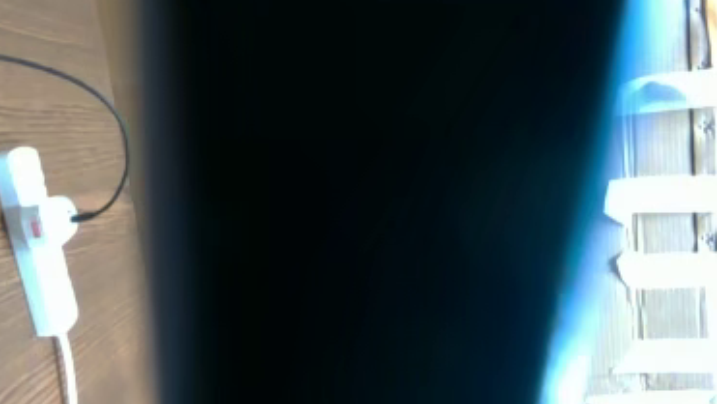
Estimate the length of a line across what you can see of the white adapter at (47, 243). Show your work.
Real span ~ 20.5 cm
Edges: (21, 148), (71, 327)
Apparent span = sqrt((71 - 21)**2 + (327 - 148)**2) = 186 px
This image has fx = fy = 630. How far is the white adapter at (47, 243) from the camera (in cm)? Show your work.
Depth = focal length * real span / apparent span = 630 * 20.5 / 186 = 69.4 cm
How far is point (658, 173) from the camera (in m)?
0.910
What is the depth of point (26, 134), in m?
0.714
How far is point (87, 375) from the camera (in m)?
0.783
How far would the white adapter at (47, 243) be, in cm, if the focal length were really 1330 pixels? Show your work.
Depth = focal length * real span / apparent span = 1330 * 20.5 / 186 = 146.6 cm
